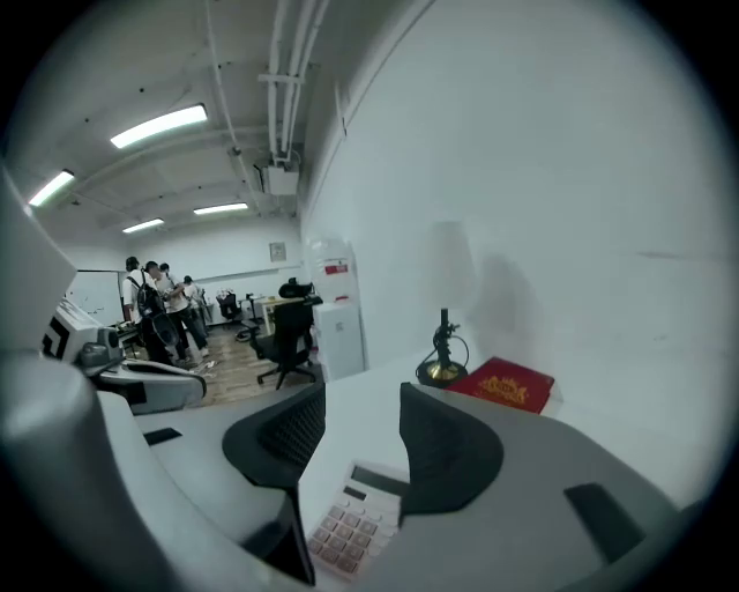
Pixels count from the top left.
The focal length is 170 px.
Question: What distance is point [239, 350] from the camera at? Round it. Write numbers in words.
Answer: Two hundred forty-three centimetres

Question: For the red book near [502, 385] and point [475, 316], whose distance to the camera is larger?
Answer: Point [475, 316]

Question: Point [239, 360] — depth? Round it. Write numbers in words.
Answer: Two hundred twelve centimetres

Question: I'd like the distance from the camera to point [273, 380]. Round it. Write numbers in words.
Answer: One hundred sixty-eight centimetres

